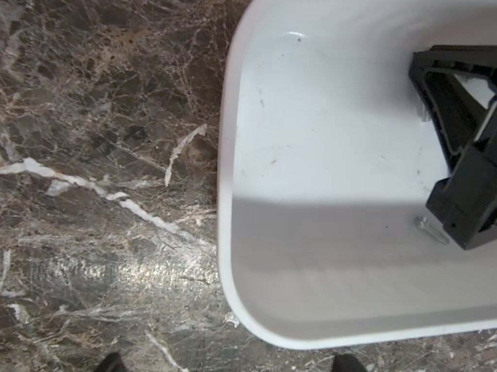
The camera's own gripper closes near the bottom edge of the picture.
How deep is the storage box at (x=226, y=199) relative to the fingertips, in the gripper's pointing direction? Report lengths in inches. Answer: 2.1 inches
How far must the end effector travel sideways and vertically to aim directly at the storage box at (x=226, y=199)? Report lengths in inches. Answer: 0.1 inches to the left, 1.0 inches up
